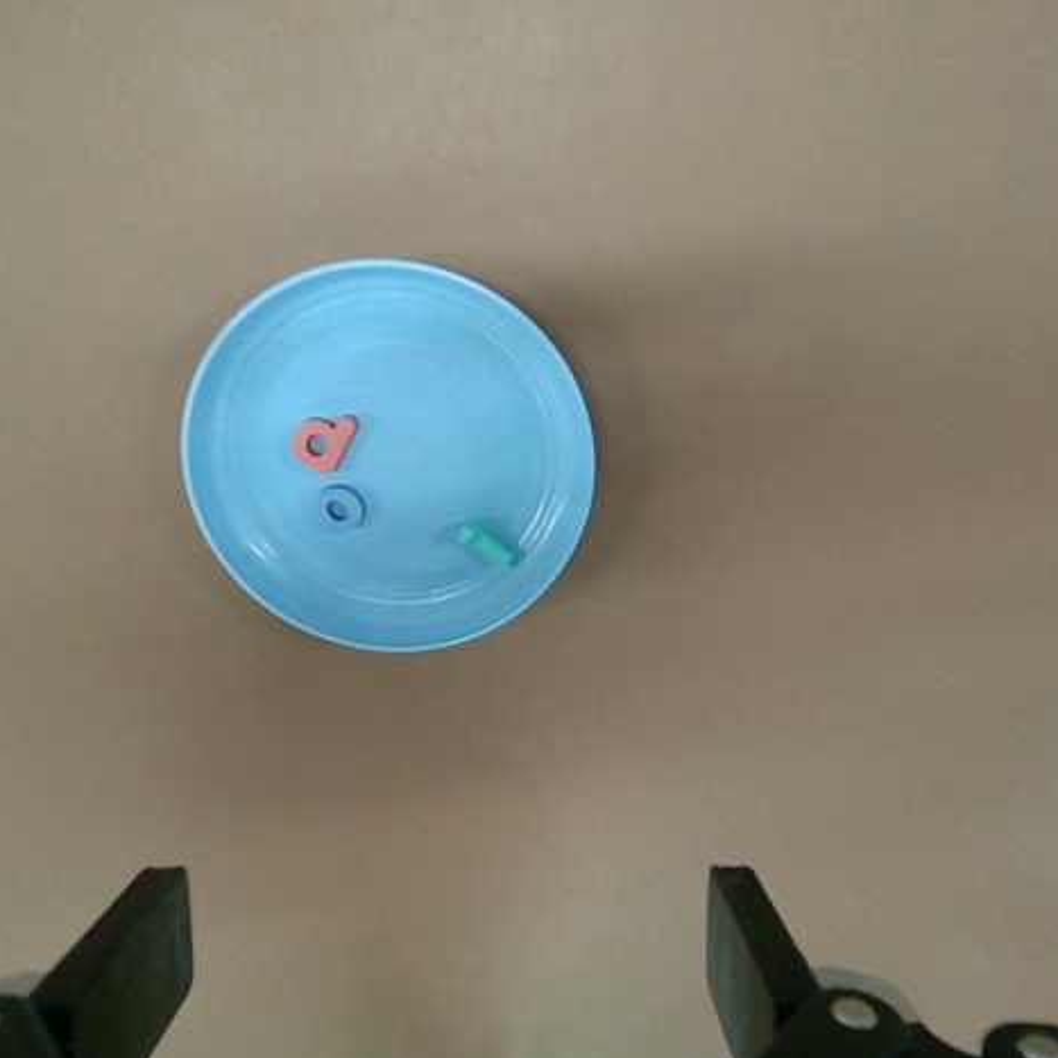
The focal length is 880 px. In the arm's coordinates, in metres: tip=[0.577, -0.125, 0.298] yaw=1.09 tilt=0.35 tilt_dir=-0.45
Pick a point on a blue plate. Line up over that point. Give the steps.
Blue plate: at (472, 447)
Going straight down, the gripper lands at: (476, 425)
Error right in the image ~ -0.002 m
Error up in the image ~ -0.011 m
Image right, in the arm's axes = (cos(yaw), sin(yaw)) = (cos(1.09), sin(1.09)) = (0.462, 0.887)
Image up, in the arm's axes = (-sin(yaw), cos(yaw)) = (-0.887, 0.462)
Move = error right * image right + error up * image up = -0.002 * (0.462, 0.887) + (-0.011) * (-0.887, 0.462) = (0.009, -0.007) m
Goal = tip + move = (0.577, -0.125) + (0.009, -0.007) = (0.586, -0.132) m
Length of the move = sqrt(0.009**2 + (-0.007)**2) = 0.011 m
Already lined up (within 0.02 m)? 0.011 < 0.02, so yes
